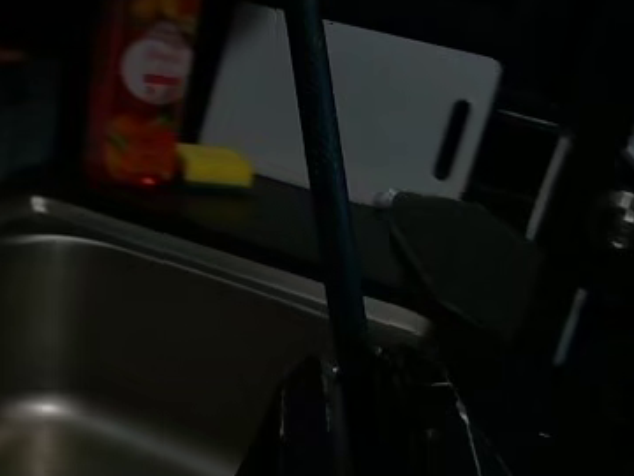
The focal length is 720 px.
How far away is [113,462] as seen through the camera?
604 millimetres

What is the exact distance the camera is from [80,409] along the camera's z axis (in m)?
0.623

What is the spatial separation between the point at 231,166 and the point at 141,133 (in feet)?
0.352

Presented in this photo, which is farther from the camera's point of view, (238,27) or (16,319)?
(238,27)

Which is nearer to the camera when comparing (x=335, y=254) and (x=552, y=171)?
(x=335, y=254)

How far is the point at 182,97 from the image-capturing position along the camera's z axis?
0.683 m

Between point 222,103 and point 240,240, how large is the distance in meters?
0.255

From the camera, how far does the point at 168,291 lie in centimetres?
60.3

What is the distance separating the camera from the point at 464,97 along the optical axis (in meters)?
0.790

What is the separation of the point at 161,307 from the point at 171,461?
0.138m

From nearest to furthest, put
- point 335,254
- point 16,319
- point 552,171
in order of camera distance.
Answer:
point 335,254 → point 16,319 → point 552,171

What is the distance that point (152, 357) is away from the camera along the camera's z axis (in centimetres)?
61.4

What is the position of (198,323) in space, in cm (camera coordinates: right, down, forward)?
(-10.2, 7.3, 60.2)

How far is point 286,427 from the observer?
83 millimetres

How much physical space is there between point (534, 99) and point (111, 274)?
1.529 feet

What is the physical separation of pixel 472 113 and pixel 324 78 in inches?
28.34

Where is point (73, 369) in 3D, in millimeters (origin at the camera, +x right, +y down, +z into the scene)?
(-219, 118, 622)

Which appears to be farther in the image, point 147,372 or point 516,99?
point 516,99

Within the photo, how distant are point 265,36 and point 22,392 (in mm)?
467

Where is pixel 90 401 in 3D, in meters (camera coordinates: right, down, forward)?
(-0.205, 0.147, 0.627)

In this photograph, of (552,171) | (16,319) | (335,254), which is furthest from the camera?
(552,171)

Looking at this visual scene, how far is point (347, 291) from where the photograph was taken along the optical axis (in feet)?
0.347

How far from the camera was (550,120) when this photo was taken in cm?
75.8
